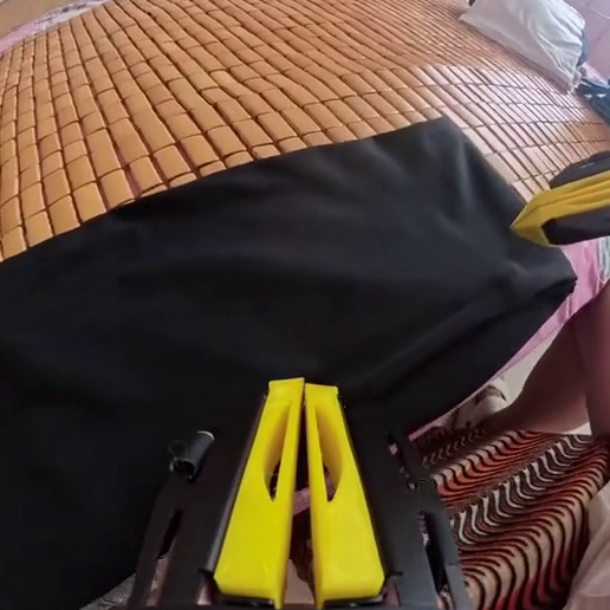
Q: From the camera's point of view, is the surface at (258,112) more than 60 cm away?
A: No.
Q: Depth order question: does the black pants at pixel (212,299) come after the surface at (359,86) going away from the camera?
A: No.
